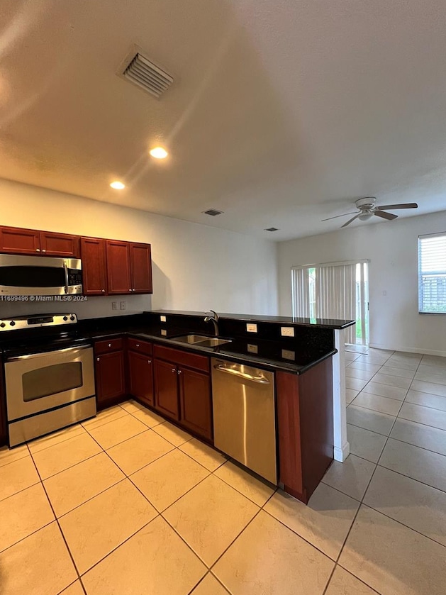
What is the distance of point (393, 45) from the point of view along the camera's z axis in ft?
4.43

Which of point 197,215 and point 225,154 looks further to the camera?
point 197,215

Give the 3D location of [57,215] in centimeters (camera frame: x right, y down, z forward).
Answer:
(-210, -104, 315)

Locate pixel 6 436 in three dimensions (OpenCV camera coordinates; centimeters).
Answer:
(-204, 131, 232)

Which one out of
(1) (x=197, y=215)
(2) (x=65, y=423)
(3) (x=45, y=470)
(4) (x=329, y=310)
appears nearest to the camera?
(3) (x=45, y=470)

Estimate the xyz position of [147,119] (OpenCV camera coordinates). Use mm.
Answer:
(-560, -1324, 1853)

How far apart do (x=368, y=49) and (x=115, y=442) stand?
343 cm

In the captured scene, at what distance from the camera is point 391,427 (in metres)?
2.49

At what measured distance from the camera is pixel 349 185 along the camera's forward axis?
325 cm

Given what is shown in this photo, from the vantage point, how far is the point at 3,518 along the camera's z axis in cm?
159

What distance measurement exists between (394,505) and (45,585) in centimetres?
204

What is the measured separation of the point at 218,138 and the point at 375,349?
5.29 m

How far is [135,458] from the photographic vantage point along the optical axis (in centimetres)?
212

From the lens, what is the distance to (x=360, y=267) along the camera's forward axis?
18.3 feet

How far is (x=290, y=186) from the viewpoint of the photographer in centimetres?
322

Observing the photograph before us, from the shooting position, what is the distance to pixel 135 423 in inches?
106

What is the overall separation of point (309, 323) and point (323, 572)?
146cm

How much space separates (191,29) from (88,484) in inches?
115

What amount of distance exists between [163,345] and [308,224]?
4.10 meters

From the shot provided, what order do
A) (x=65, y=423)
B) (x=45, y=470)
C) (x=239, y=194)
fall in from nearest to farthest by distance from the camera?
(x=45, y=470) → (x=65, y=423) → (x=239, y=194)

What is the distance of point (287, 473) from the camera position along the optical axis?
1.67 metres

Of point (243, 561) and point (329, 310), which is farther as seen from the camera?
point (329, 310)

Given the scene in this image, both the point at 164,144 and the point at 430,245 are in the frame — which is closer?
the point at 164,144
